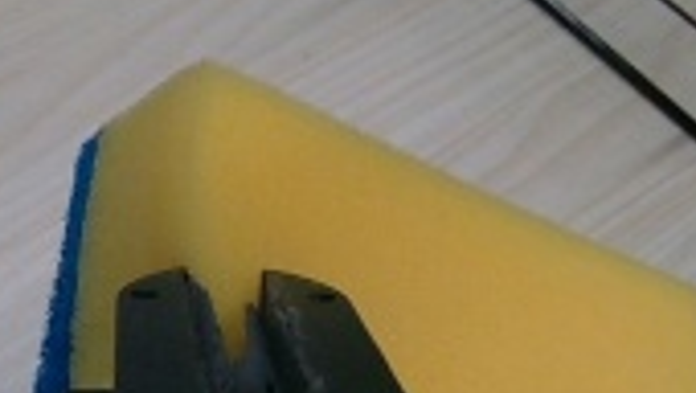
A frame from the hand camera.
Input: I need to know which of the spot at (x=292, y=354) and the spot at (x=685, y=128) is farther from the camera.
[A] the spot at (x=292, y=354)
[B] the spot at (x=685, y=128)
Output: B
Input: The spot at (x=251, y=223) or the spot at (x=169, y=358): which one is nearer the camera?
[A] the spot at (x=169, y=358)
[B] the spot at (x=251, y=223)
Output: A
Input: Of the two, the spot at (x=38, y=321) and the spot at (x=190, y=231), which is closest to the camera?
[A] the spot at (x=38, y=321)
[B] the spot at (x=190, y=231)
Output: B
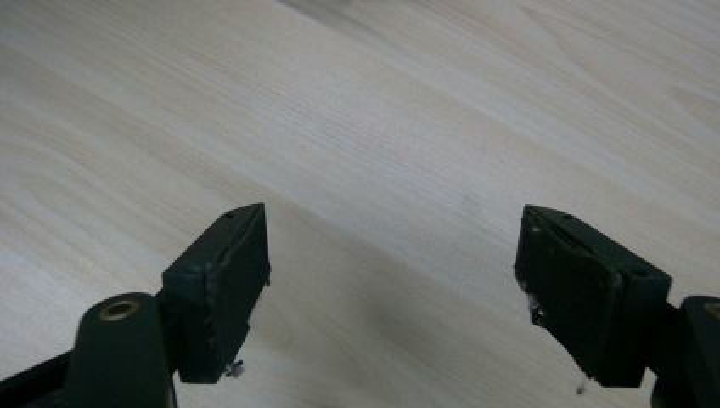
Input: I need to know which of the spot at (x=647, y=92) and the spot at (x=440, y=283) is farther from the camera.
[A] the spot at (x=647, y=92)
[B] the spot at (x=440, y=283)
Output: A
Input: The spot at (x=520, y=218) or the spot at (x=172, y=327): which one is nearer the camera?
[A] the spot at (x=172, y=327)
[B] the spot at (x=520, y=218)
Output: A
